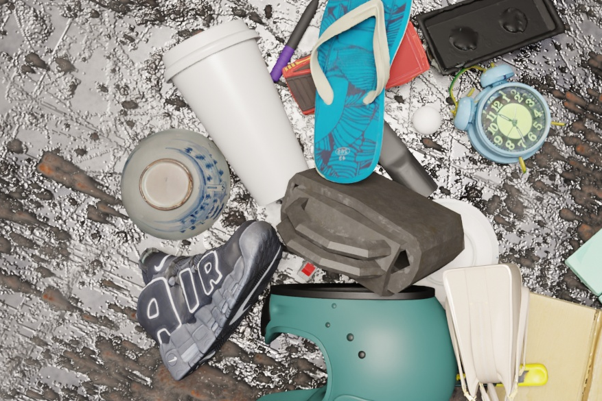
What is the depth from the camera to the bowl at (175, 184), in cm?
82.8
